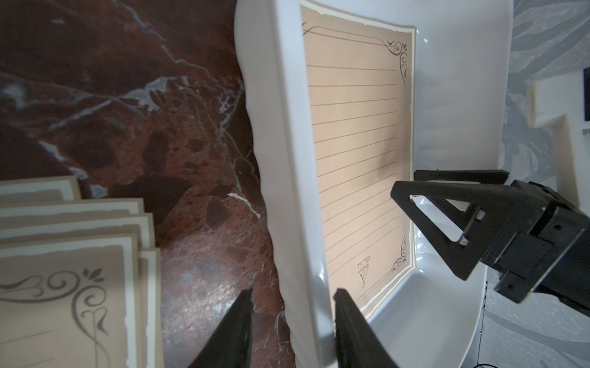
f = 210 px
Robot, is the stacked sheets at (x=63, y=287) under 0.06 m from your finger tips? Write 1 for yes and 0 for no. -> 0
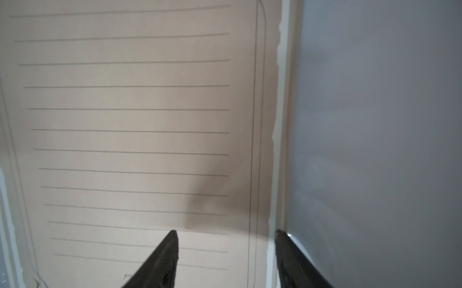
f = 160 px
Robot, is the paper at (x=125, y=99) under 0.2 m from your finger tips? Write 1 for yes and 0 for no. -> 1
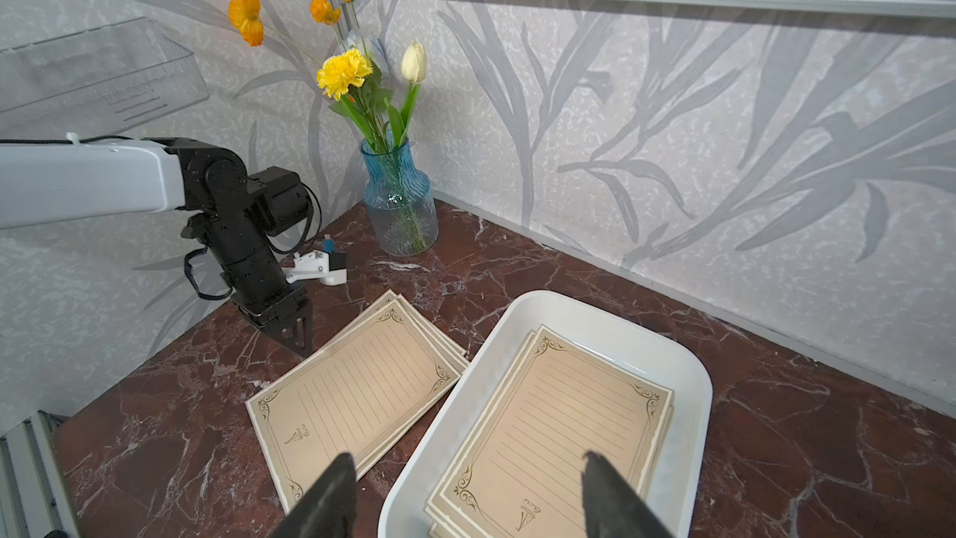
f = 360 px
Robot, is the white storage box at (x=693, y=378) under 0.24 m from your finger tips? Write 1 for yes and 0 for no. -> 0
